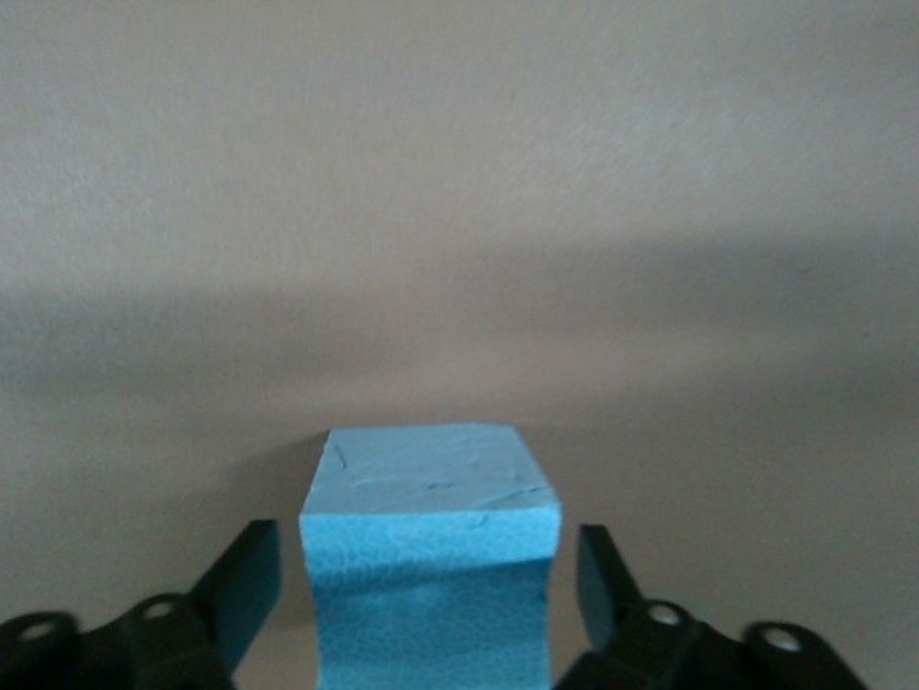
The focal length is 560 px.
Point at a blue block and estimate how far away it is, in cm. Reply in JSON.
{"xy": [428, 523], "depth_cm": 12.7}
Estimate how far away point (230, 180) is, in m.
0.155
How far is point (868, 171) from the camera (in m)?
0.178
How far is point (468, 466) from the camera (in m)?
0.151
